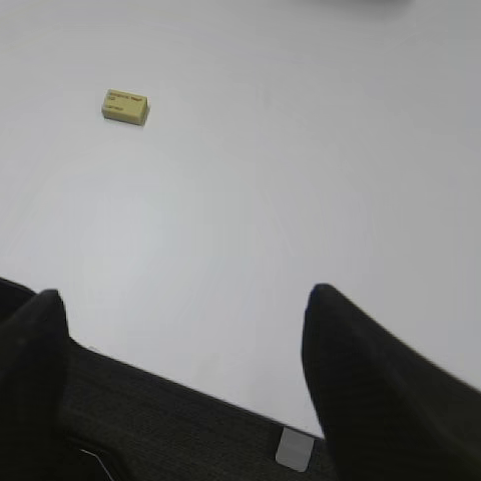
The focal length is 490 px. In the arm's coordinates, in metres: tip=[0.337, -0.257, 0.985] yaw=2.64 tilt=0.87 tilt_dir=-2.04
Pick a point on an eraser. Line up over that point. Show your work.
Eraser: at (125, 107)
Going straight down, the gripper lands at: (201, 438)
Offset right in the picture ~ -0.051 m
Offset up in the picture ~ 0.216 m
Picture right, in the arm's axes = (cos(yaw), sin(yaw)) = (cos(2.64), sin(2.64)) = (-0.877, 0.481)
Picture up, in the arm's axes = (-sin(yaw), cos(yaw)) = (-0.481, -0.877)
Move = offset right * picture right + offset up * picture up = -0.051 * (-0.877, 0.481) + 0.216 * (-0.481, -0.877) = (-0.059, -0.214) m
Target = tip + move = (0.337, -0.257) + (-0.059, -0.214) = (0.278, -0.471) m
Length of the move = sqrt((-0.059)**2 + (-0.214)**2) = 0.222 m
Lined up before the move (within 0.02 m)? 0.222 >= 0.02, so no
